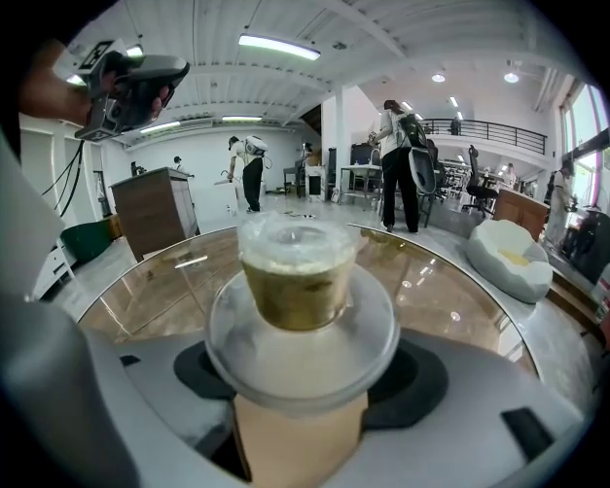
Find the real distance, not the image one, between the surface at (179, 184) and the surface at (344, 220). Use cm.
198 cm.
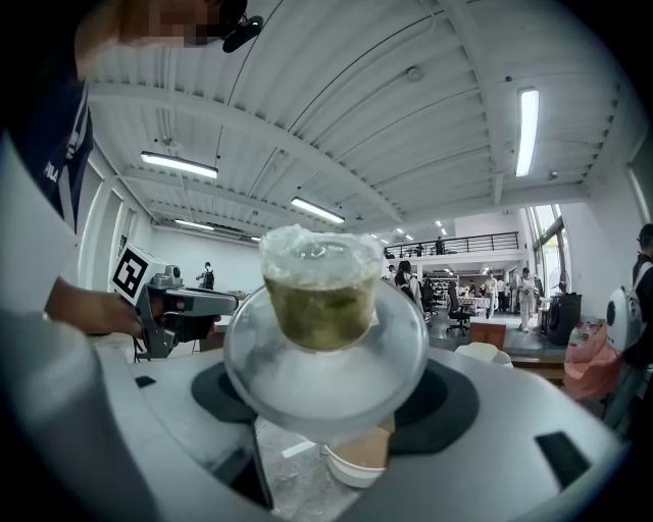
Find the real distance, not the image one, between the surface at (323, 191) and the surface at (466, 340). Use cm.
402 cm.
